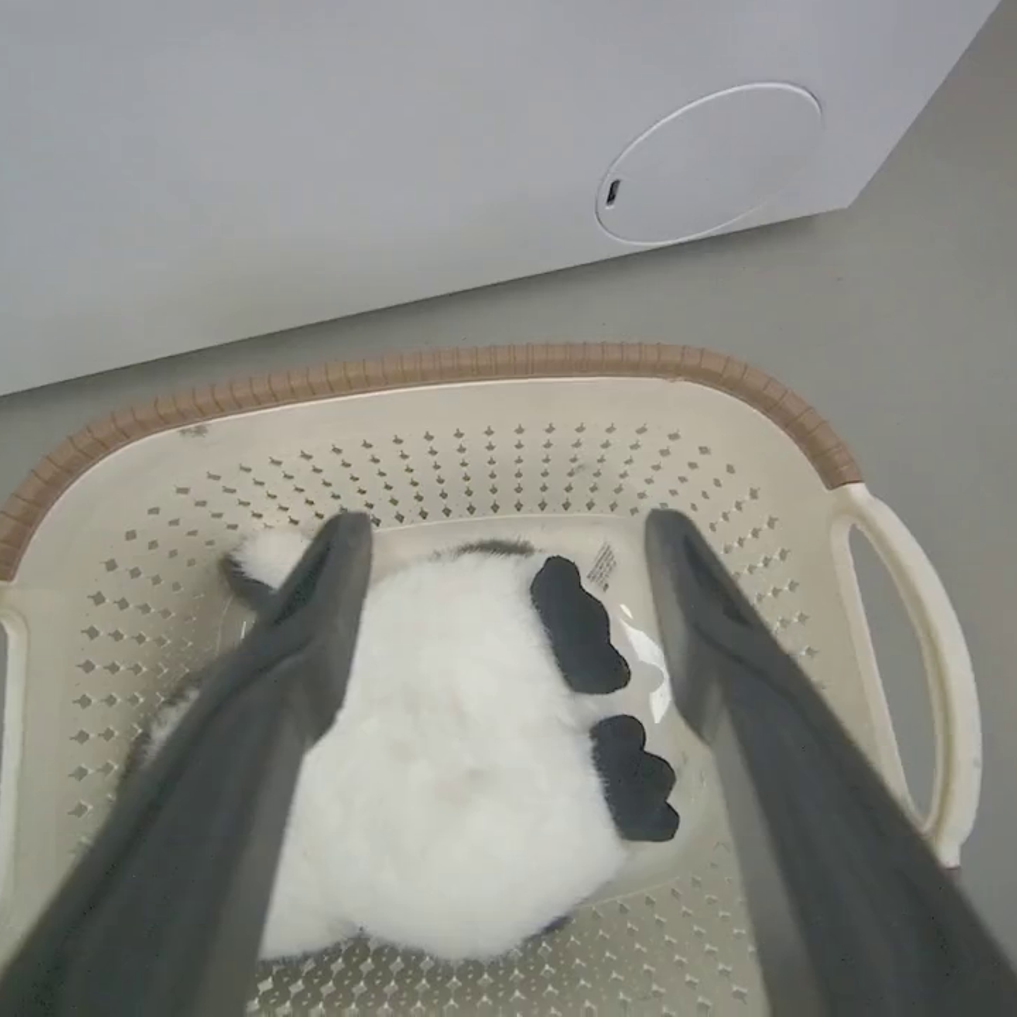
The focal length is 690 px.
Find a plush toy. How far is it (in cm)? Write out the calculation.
Pixel: (458, 764)
Edges: (469, 958), (472, 543)
Apparent size = sqrt((472 - 469)^2 + (958 - 543)^2) = 415 px
Real size: about 14.5 cm
Distance = focal length * real size / apparent size = 690 * 14.5 / 415 = 24.1 cm
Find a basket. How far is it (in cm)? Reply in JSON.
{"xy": [472, 366], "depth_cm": 24.6}
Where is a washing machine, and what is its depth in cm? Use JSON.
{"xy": [189, 170], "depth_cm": 26.1}
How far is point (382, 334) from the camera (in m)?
0.411
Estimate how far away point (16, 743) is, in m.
0.231
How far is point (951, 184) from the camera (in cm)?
45.6
